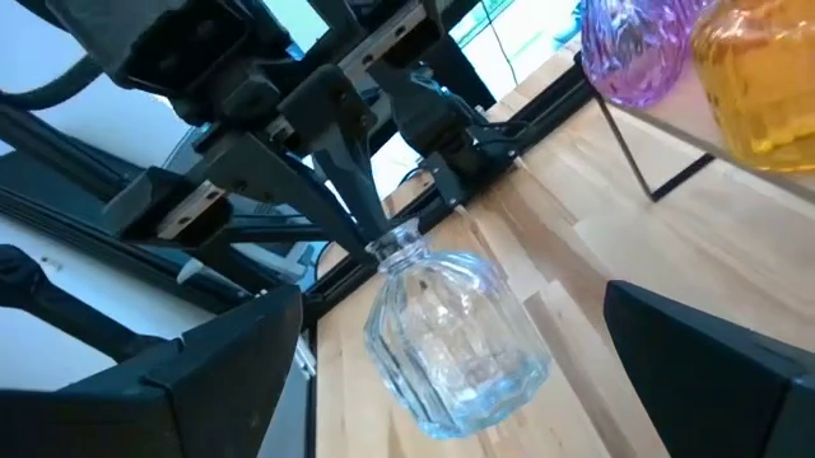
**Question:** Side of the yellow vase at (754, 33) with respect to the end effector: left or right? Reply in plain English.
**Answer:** To line up with the yellow vase at (754, 33), the gripper must shift right.

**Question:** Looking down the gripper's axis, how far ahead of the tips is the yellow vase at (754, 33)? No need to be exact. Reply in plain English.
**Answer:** Ignoring sideways offset, the yellow vase at (754, 33) is ahead of the fingertips along the approach axis by 8 cm.

